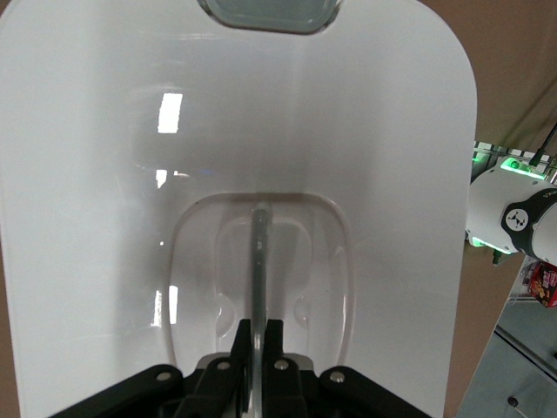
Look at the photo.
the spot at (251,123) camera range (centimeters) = 18.8
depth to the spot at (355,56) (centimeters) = 19.2
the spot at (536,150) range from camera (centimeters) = 68.3
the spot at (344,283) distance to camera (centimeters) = 21.3
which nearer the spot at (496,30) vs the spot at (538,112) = spot at (496,30)
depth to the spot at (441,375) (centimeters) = 22.5
